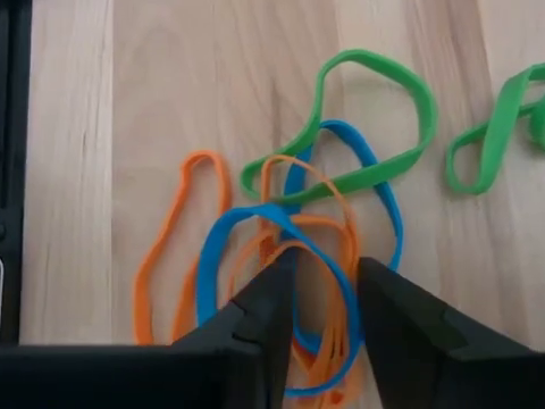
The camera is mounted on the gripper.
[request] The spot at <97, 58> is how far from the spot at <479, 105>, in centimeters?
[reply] In the real scene, the spot at <479, 105> and the spot at <97, 58> are separated by 15.0 cm, point to point.
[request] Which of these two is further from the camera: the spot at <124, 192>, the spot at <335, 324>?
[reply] Between the spot at <124, 192> and the spot at <335, 324>, the object deeper in the scene is the spot at <124, 192>.
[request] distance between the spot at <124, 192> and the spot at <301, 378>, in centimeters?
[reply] As the crow flies, the spot at <124, 192> to the spot at <301, 378> is 9.5 cm.
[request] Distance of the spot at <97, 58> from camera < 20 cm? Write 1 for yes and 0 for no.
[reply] 1
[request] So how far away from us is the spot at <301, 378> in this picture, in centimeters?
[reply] Along the camera's viewing axis, the spot at <301, 378> is 11.4 cm out.
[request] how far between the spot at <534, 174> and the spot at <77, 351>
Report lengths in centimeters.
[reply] From the spot at <534, 174> to the spot at <77, 351> it is 12.2 cm.
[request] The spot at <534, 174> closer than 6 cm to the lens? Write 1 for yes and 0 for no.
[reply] 0
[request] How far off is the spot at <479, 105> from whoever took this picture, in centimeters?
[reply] In this image, the depth of the spot at <479, 105> is roughly 11.2 cm.
